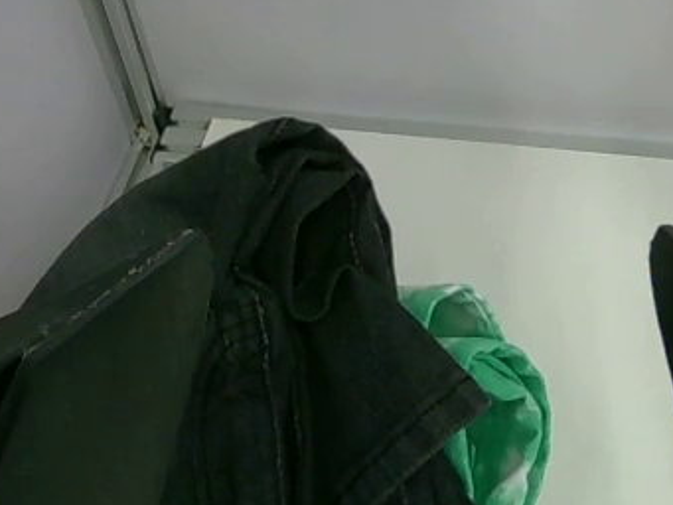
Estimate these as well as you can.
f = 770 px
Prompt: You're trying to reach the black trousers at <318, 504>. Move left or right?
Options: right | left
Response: left

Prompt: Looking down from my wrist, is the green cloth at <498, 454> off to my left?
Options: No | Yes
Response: No

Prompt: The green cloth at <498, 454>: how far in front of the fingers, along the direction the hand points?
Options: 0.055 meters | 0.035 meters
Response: 0.035 meters

